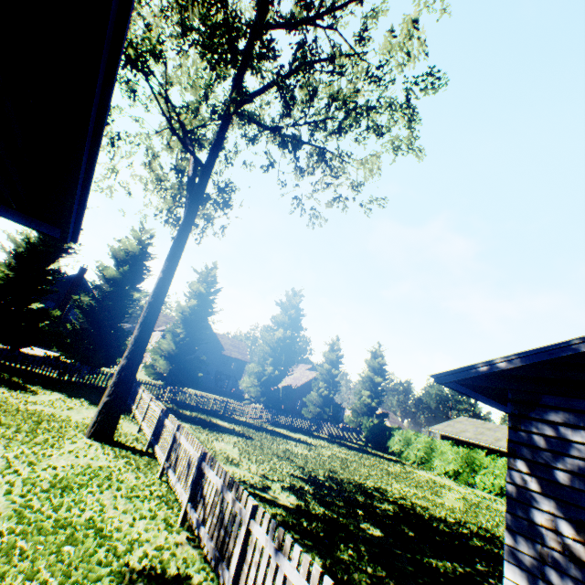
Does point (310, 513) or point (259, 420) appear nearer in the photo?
point (310, 513)

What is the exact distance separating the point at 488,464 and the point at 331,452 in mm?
12994

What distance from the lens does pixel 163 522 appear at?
5973 millimetres

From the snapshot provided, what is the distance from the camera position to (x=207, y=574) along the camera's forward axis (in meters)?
4.90

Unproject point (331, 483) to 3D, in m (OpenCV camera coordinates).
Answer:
(1.67, 8.21, 12.54)

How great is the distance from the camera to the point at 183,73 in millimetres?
18781

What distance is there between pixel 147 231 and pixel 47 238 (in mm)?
6341

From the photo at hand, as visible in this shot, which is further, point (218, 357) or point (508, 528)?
point (218, 357)

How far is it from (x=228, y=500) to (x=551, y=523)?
206 inches

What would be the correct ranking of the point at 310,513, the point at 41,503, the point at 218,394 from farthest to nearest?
the point at 218,394, the point at 310,513, the point at 41,503

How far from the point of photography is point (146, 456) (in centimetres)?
936

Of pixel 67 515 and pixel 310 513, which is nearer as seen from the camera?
pixel 67 515

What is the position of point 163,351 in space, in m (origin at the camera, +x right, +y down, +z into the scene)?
(-11.04, 5.03, 24.97)

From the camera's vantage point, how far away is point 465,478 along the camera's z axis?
23812mm

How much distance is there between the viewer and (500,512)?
56.0ft

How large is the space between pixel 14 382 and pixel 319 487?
15.3 m

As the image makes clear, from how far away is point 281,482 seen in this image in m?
11.1

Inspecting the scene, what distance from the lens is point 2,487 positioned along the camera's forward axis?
5.61 meters

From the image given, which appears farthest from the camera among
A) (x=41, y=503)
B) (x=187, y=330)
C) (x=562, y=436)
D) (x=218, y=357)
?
(x=218, y=357)

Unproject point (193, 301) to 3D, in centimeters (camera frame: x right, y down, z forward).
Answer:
(-852, 75, 2514)

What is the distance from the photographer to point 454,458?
84.1 feet

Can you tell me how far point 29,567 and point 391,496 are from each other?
1348 centimetres

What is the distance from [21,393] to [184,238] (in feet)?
32.9
